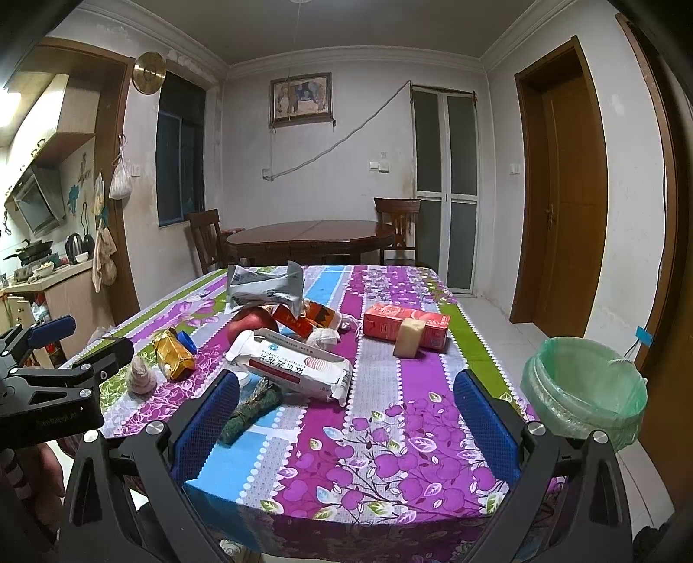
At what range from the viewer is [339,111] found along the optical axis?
1.97 m

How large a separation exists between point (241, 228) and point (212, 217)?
0.44 metres

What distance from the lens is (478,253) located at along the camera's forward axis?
2343 mm

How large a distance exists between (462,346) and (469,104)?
2.64 m

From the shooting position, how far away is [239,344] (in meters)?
0.28

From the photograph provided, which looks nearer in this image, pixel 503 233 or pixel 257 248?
pixel 257 248

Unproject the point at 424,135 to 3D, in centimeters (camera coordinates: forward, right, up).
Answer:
(204.0, 71.3, 145.9)

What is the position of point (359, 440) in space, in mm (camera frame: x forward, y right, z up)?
(215, 12, -131)

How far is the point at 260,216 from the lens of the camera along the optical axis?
235.9 cm

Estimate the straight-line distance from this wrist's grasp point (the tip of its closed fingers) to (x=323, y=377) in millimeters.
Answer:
144

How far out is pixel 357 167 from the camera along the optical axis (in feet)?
7.07

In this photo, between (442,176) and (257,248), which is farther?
(442,176)

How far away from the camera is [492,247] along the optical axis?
2.28 m

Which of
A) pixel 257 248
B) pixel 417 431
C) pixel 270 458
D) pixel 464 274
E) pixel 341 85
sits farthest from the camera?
pixel 464 274

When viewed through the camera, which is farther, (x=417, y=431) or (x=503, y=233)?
(x=503, y=233)

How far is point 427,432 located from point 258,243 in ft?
4.12

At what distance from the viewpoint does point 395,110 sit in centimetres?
194.2

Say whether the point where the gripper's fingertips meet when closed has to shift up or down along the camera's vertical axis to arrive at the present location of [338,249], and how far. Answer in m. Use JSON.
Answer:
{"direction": "up", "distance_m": 0.256}

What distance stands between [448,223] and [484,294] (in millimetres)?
807

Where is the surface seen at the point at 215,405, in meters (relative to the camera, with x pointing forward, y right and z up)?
(0.087, -0.050, -0.042)

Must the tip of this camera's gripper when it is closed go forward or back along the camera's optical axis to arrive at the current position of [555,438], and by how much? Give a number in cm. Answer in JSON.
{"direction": "back", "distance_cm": 7.4}

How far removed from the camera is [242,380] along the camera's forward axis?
291mm

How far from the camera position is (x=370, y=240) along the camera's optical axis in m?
1.35

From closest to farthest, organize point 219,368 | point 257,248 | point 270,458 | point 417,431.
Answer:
point 270,458
point 417,431
point 219,368
point 257,248

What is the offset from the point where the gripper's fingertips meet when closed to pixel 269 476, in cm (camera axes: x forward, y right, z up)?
(4.5, -6.3, -11.1)

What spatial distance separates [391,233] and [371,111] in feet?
4.41

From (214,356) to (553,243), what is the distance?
219.3 centimetres
